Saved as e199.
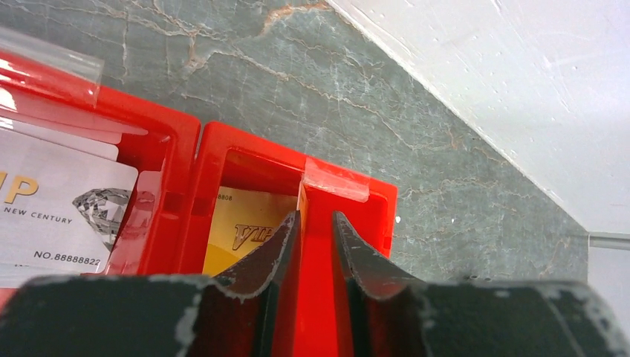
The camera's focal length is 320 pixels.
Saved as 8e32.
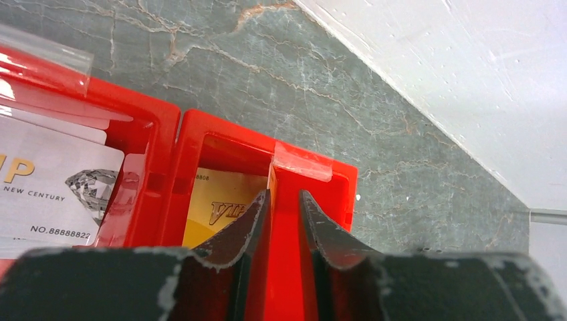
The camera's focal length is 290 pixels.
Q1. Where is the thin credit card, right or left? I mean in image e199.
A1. left

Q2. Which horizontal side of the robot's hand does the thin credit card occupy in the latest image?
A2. left

